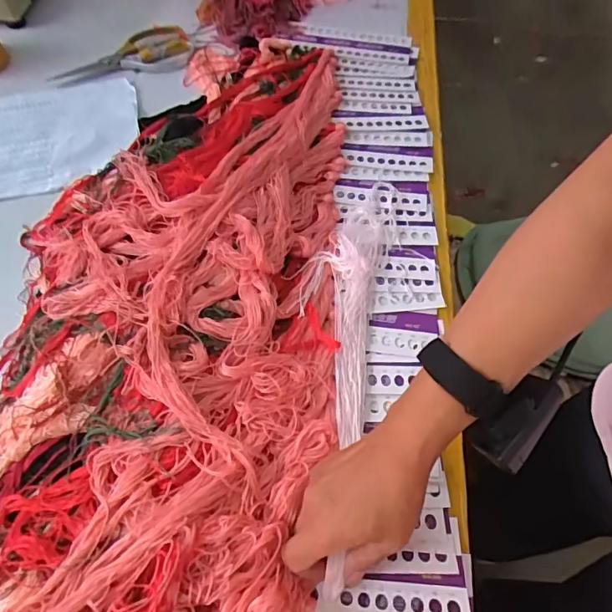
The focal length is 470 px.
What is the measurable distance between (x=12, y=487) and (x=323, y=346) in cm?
29.1

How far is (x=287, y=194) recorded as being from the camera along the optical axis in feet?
1.812

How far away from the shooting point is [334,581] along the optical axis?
0.365m

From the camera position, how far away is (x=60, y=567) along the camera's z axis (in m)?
0.329

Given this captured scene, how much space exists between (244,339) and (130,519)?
17.6cm

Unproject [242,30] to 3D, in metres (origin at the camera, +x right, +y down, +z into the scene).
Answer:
(-0.106, -0.455, 0.773)

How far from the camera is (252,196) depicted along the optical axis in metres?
0.524

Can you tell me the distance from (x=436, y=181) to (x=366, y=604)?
1.561ft

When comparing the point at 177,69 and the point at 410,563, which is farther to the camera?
the point at 177,69

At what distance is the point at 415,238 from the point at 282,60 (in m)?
0.372

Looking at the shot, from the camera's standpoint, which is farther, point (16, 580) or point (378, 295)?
point (378, 295)

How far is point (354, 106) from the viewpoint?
2.232 ft

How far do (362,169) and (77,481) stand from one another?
47.2cm

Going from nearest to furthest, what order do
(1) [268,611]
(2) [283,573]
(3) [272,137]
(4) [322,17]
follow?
(1) [268,611] → (2) [283,573] → (3) [272,137] → (4) [322,17]

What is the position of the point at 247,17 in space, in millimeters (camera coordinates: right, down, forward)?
(-97, -480, 780)

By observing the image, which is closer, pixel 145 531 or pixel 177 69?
pixel 145 531

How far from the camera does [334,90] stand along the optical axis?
0.675 metres

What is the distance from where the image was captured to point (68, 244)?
1.662ft

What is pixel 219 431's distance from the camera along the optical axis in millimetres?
396

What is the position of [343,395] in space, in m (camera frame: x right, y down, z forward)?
(0.035, 0.085, 0.441)

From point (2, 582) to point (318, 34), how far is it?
0.838 m

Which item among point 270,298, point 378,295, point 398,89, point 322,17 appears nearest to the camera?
point 270,298

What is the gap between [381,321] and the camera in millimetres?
499
